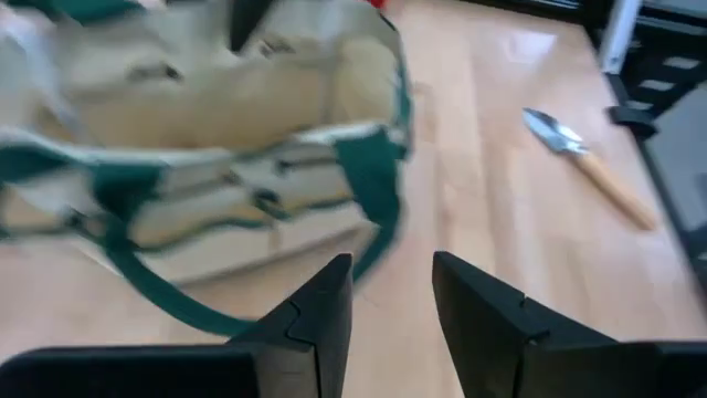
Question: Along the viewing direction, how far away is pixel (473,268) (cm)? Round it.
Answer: Around 9 centimetres.

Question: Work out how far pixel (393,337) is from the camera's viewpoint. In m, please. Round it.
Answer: Roughly 0.25 metres.

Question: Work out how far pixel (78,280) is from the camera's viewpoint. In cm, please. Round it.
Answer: Maybe 24 centimetres.

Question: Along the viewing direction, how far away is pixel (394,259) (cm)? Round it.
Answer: The depth is 29 centimetres.

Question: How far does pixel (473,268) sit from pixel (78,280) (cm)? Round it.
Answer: Around 27 centimetres, point to point.

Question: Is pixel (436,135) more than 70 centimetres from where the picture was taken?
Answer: no

